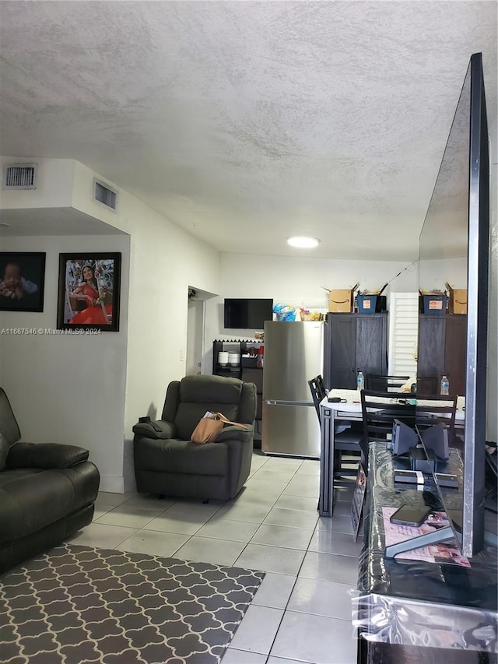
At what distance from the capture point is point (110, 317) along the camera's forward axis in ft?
13.9

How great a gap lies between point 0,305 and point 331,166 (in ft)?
10.7

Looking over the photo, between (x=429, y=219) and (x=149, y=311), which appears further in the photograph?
(x=149, y=311)

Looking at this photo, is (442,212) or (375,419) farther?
(375,419)

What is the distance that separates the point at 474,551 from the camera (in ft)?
2.96

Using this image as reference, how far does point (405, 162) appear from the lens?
3.06 metres

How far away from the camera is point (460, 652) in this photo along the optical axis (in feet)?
3.46

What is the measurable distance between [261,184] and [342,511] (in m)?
2.68

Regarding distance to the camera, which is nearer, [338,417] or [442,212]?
[442,212]

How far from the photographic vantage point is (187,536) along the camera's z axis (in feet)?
10.9

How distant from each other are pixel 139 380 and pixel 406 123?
10.2ft

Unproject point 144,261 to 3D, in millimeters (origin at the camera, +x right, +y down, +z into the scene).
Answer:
(-981, -657, 4488)

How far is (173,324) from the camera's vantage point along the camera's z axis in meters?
5.21

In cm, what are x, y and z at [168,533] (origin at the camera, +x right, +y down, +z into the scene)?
(-57, 142, 338)

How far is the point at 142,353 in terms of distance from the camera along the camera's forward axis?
451 cm

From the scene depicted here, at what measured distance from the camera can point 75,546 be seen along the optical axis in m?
3.12

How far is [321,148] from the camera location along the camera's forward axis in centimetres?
292

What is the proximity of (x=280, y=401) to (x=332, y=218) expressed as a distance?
2.48m

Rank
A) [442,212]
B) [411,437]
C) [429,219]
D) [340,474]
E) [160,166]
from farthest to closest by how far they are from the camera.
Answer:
[340,474] → [160,166] → [411,437] → [429,219] → [442,212]

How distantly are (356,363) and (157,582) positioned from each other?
414 cm

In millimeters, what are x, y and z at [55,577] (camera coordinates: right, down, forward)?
(-1085, 1380, 2686)

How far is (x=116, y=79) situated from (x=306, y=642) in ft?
8.95

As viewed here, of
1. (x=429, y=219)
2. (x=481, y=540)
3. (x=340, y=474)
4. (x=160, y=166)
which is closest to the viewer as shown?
(x=481, y=540)
